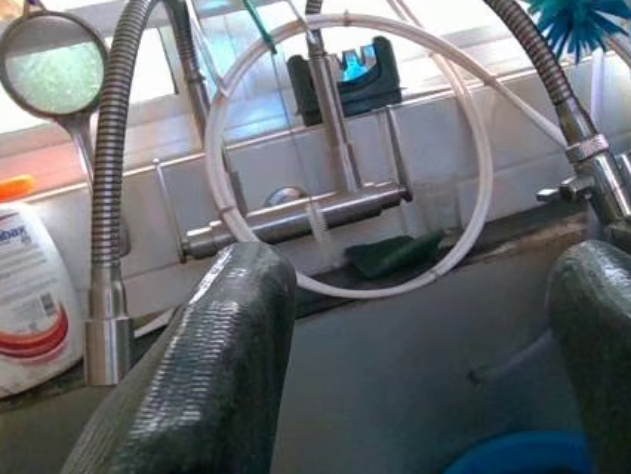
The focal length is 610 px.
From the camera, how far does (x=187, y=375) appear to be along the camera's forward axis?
0.064 meters

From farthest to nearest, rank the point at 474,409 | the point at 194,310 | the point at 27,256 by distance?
the point at 474,409, the point at 27,256, the point at 194,310

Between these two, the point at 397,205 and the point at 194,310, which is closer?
the point at 194,310

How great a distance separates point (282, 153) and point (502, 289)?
0.219 m

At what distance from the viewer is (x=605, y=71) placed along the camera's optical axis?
505 mm

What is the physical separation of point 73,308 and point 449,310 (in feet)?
0.956

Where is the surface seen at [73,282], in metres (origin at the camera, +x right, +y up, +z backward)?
(-0.187, -0.035, -0.479)

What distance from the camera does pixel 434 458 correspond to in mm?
489

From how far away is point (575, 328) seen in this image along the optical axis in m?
0.088

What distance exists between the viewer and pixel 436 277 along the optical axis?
455 mm

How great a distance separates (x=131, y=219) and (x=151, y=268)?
0.042 metres

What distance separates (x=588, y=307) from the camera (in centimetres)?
8.1

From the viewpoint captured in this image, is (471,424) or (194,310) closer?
(194,310)

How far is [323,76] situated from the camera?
0.455 m

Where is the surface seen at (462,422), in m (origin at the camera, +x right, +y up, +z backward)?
(0.127, -0.160, -0.489)

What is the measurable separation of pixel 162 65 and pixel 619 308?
52.4 cm

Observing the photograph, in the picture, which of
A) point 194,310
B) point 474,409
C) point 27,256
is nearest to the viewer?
point 194,310

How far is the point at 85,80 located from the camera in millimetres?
475

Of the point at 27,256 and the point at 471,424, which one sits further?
the point at 471,424

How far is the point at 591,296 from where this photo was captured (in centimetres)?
8.1

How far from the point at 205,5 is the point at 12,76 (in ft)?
0.513

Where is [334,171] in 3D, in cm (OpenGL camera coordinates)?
(1.6, 5.3, -47.0)

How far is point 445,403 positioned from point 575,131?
261 millimetres
